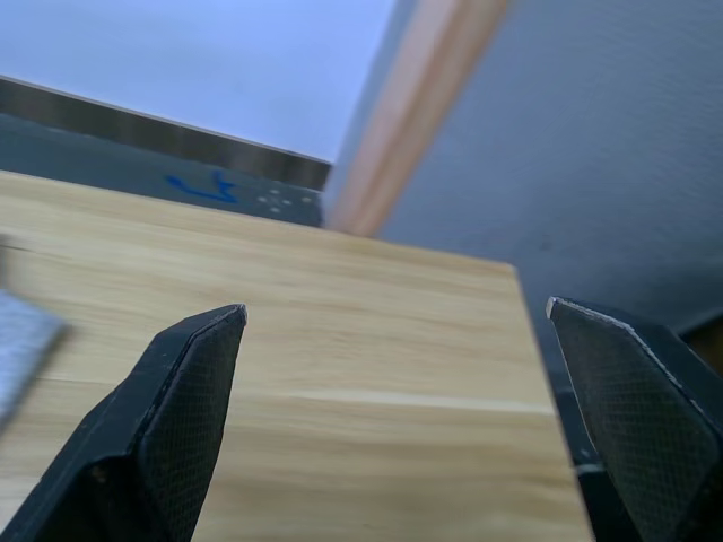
| point (x=333, y=483) distance from viewpoint | 172 mm |
| dist point (x=29, y=242) to point (x=455, y=347) | 206 mm |
| lens-to-point (x=458, y=455) distance | 198 mm |
| Euclidean point (x=333, y=483)–point (x=75, y=436) | 131 mm |
| point (x=455, y=347) depth beyond point (x=140, y=412) | 173 mm |
| extra depth of point (x=412, y=311) over point (x=75, y=436) | 178 mm |
